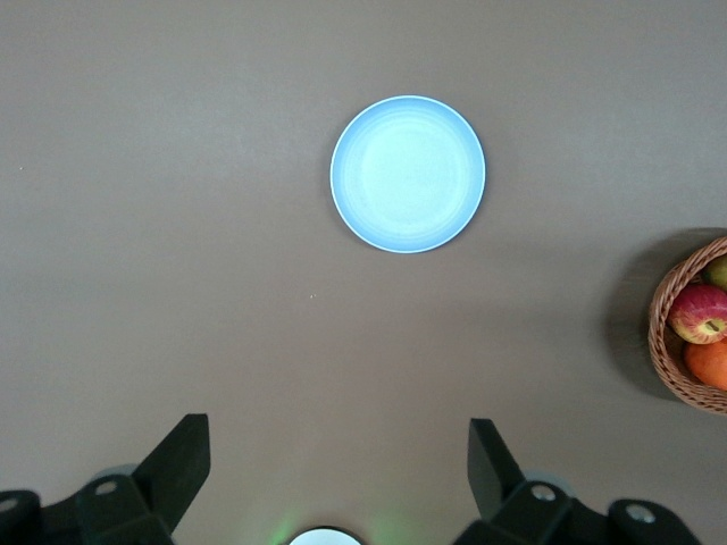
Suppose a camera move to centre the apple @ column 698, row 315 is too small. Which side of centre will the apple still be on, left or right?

Right

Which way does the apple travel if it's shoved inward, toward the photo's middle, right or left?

Left

